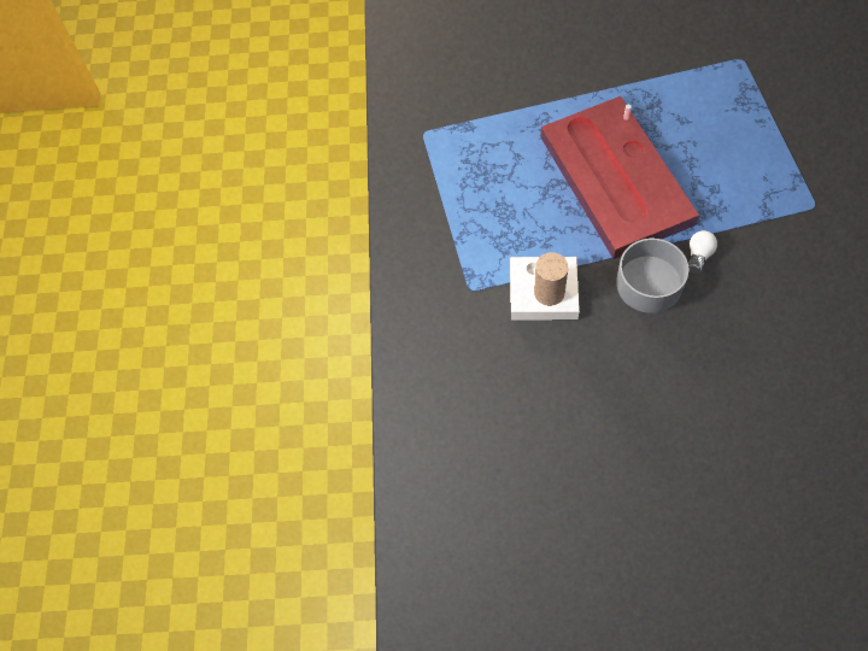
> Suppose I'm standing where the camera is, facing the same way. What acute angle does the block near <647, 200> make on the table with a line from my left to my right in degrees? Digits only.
67
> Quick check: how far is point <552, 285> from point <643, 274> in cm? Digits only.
13.9
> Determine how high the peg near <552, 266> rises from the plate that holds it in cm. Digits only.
5.9
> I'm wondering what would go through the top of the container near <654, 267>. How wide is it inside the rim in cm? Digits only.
7.2
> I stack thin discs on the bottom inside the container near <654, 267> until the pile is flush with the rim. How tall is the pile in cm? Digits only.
3.6
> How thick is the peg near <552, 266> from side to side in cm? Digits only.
3.5
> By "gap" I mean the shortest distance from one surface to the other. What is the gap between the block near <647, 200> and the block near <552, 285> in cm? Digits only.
4.4
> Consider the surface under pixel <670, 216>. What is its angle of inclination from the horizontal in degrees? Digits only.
0
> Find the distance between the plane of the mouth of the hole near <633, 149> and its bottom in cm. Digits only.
0.5
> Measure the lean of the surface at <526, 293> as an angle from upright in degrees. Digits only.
90
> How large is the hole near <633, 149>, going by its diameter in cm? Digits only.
2.6
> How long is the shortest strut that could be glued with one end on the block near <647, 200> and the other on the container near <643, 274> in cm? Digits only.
0.8
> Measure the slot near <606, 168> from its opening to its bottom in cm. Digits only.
0.9
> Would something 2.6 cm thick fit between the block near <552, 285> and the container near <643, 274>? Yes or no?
Yes
